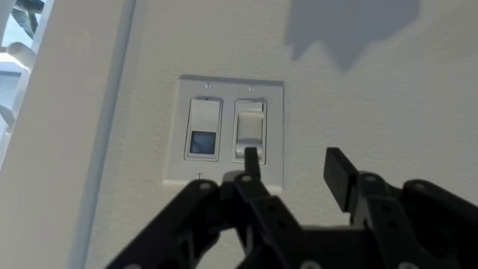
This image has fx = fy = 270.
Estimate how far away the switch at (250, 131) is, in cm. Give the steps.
Real size ~ 3.2 cm
Endpoints: (234, 131), (266, 132)
Size in the image = sqrt((266 - 234)**2 + (132 - 131)**2) = 32 px
Distance from the camera = focal length * real size / size in the image = 270 * 3.2 / 32 = 27.0 cm
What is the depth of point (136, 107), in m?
0.281
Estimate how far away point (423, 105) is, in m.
0.304
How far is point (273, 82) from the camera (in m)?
0.300
